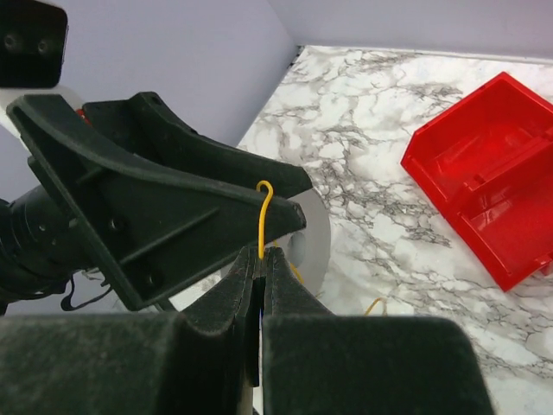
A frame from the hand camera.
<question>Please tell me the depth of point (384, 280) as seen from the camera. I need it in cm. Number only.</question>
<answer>51.7</answer>
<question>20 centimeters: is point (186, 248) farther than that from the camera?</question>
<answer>Nope.</answer>
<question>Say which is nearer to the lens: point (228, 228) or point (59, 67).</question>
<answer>point (228, 228)</answer>
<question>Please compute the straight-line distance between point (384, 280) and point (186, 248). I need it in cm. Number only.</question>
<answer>42.4</answer>
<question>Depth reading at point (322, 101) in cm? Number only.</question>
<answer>75.4</answer>
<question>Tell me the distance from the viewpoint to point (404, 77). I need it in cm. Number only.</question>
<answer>65.8</answer>
